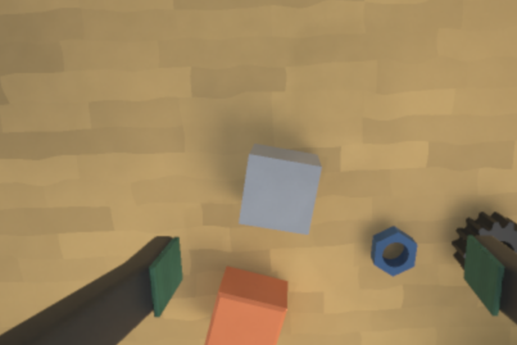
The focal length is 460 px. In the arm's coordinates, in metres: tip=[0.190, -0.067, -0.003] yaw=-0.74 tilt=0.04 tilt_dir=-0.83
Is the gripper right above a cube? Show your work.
Cube: pixel (280, 189)
Where the gripper would land: (314, 209)
Error right in the image ≈ -0.015 m
Error up in the image ≈ 0.018 m
Image right, in the arm's axes = (cos(yaw), sin(yaw)) = (cos(-0.74), sin(-0.74)) = (0.738, -0.674)
Image up, in the arm's axes = (-sin(yaw), cos(yaw)) = (0.674, 0.738)
Move = error right * image right + error up * image up = -0.015 * (0.738, -0.674) + 0.018 * (0.674, 0.738) = (0.001, 0.023) m
New position = tip + move = (0.190, -0.067) + (0.001, 0.023) = (0.191, -0.044) m
Length of the move = sqrt(0.001^2 + 0.023^2) = 0.023 m
Lined up (within 0.02 m)? 0.023 >= 0.02, so no
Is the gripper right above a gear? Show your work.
Gear: pixel (495, 228)
Where the gripper would land: (314, 209)
Error right in the image ≈ 0.080 m
Error up in the image ≈ -0.005 m
Image right, in the arm's axes = (cos(yaw), sin(yaw)) = (cos(-0.74), sin(-0.74)) = (0.738, -0.674)
Image up, in the arm's axes = (-sin(yaw), cos(yaw)) = (0.674, 0.738)
Move = error right * image right + error up * image up = 0.080 * (0.738, -0.674) + (-0.005) * (0.674, 0.738) = (0.056, -0.058) m
New position = tip + move = (0.190, -0.067) + (0.056, -0.058) = (0.246, -0.125) m
Length of the move = sqrt(0.056^2 + (-0.058)^2) = 0.081 m
Lined up (within 0.02 m)? 0.081 >= 0.02, so no
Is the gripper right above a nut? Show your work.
Nut: pixel (399, 260)
Where the gripper would land: (314, 209)
Error right in the image ≈ 0.041 m
Error up in the image ≈ -0.025 m
Image right, in the arm's axes = (cos(yaw), sin(yaw)) = (cos(-0.74), sin(-0.74)) = (0.738, -0.674)
Image up, in the arm's axes = (-sin(yaw), cos(yaw)) = (0.674, 0.738)
Move = error right * image right + error up * image up = 0.041 * (0.738, -0.674) + (-0.025) * (0.674, 0.738) = (0.013, -0.046) m
New position = tip + move = (0.190, -0.067) + (0.013, -0.046) = (0.203, -0.113) m
Length of the move = sqrt(0.013^2 + (-0.046)^2) = 0.048 m
Lined up (within 0.02 m)? 0.048 >= 0.02, so no
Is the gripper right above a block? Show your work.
Block: pixel (246, 317)
Where the gripper would land: (314, 209)
Error right in the image ≈ -0.031 m
Error up in the image ≈ -0.039 m
Image right, in the arm's axes = (cos(yaw), sin(yaw)) = (cos(-0.74), sin(-0.74)) = (0.738, -0.674)
Image up, in the arm's axes = (-sin(yaw), cos(yaw)) = (0.674, 0.738)
Move = error right * image right + error up * image up = -0.031 * (0.738, -0.674) + (-0.039) * (0.674, 0.738) = (-0.049, -0.008) m
New position = tip + move = (0.190, -0.067) + (-0.049, -0.008) = (0.141, -0.075) m
Length of the move = sqrt((-0.049)^2 + (-0.008)^2) = 0.050 m
Lined up (within 0.02 m)? 0.050 >= 0.02, so no
